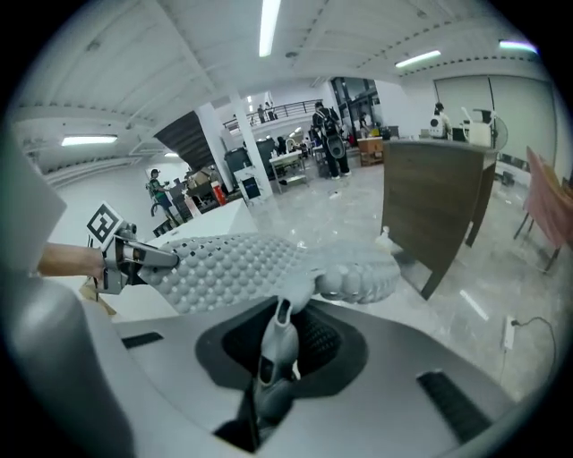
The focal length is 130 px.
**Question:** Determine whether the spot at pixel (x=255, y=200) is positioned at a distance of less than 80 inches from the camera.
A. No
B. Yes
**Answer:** A. No

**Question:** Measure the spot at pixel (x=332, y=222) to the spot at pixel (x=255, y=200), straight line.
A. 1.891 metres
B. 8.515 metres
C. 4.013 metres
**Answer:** A. 1.891 metres

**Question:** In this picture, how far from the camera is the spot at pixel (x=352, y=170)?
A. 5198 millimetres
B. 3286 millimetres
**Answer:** B. 3286 millimetres

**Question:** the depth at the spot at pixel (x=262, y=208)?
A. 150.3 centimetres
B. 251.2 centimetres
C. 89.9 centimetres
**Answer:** B. 251.2 centimetres

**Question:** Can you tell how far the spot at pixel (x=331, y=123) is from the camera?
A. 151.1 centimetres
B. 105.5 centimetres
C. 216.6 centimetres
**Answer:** C. 216.6 centimetres

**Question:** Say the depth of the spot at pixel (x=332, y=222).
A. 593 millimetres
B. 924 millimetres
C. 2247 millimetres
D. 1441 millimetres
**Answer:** D. 1441 millimetres

